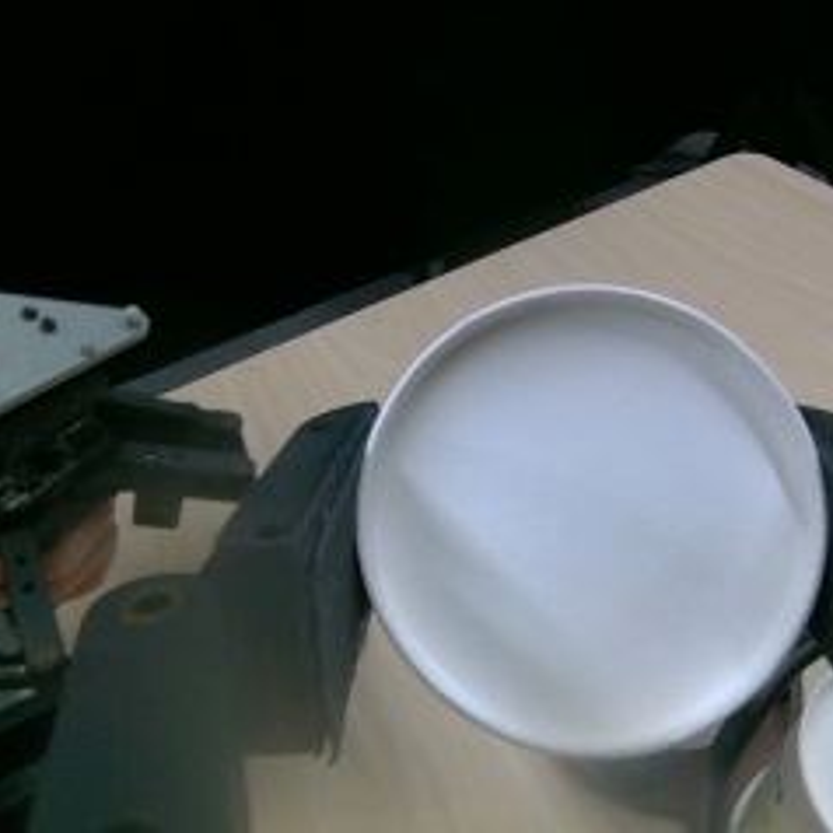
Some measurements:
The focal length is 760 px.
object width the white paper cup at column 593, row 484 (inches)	2.0
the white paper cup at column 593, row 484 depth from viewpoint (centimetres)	8.5
